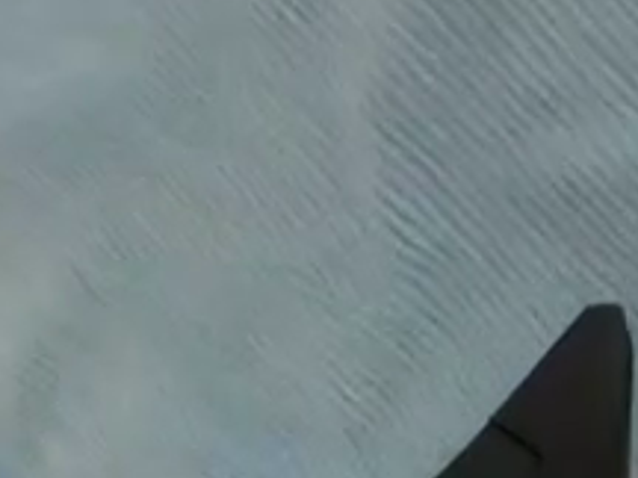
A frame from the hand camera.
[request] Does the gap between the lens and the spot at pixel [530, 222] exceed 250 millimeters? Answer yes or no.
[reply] No
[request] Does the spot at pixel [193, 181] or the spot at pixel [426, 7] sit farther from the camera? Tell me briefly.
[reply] That would be the spot at pixel [193, 181].
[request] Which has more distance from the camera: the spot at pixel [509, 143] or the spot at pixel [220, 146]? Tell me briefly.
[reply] The spot at pixel [220, 146], by depth.
